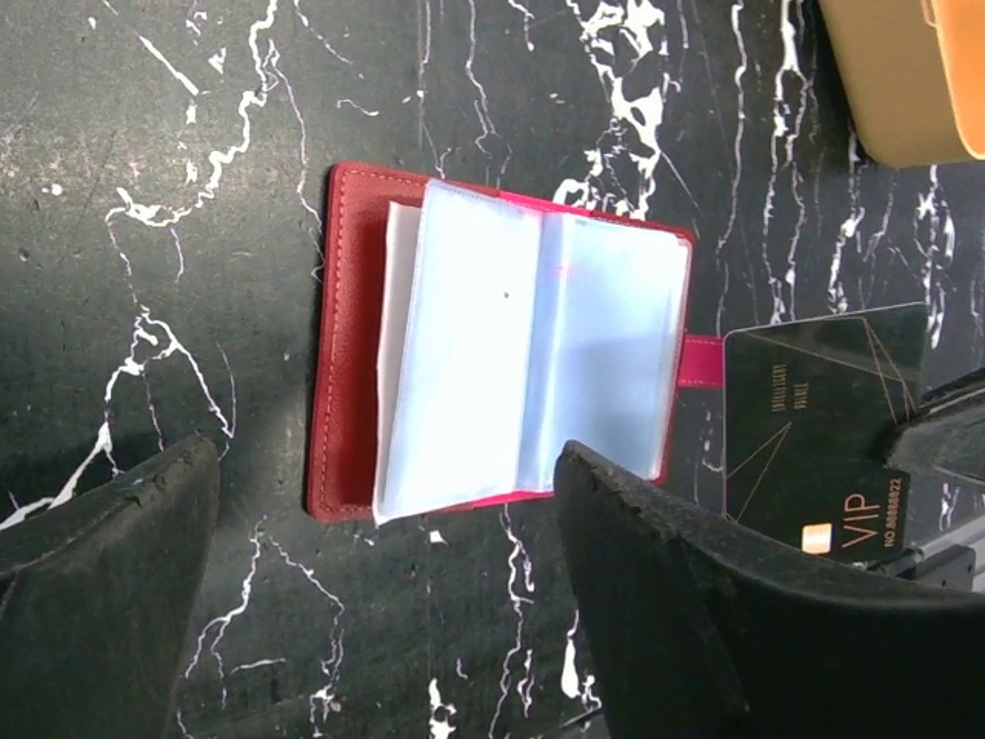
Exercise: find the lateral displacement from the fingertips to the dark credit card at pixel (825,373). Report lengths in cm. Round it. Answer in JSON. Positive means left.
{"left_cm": -13}
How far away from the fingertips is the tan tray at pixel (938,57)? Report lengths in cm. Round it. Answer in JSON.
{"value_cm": 30}
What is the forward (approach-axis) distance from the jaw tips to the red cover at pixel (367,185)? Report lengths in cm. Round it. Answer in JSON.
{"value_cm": 8}
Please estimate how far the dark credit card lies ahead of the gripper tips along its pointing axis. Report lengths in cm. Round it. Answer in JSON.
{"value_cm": 4}
